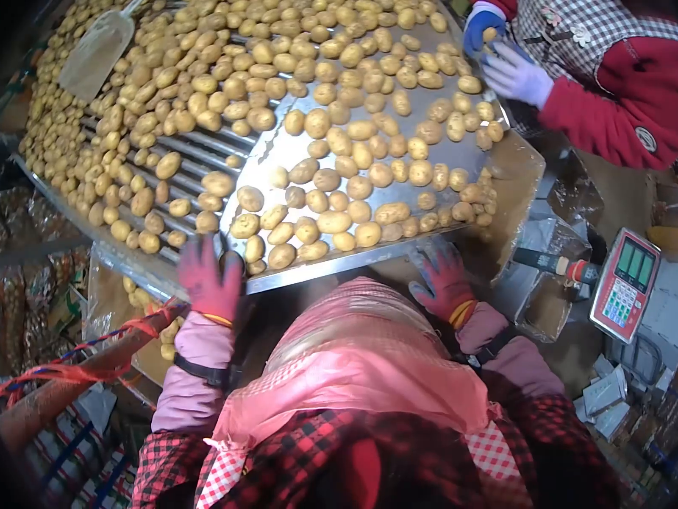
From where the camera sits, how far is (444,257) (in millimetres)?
432

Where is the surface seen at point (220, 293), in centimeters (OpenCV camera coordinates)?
(-18.7, 6.1, 37.7)

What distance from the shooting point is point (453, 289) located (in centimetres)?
43.3

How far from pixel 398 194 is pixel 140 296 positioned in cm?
76.4

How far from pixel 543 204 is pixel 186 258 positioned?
1.371 m

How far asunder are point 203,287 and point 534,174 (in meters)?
0.835

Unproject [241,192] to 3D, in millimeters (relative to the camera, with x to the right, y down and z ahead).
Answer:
(-169, -106, 419)

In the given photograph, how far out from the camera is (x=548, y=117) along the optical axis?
30.0 cm

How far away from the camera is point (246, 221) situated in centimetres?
42.8

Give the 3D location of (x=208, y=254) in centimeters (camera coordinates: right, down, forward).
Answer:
(-21.7, 0.0, 39.4)

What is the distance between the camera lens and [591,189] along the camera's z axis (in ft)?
3.190

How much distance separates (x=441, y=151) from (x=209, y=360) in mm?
578

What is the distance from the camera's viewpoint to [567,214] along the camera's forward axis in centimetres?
103.6

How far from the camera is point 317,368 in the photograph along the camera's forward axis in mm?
210

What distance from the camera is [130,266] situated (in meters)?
0.413

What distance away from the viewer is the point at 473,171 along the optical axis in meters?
0.508
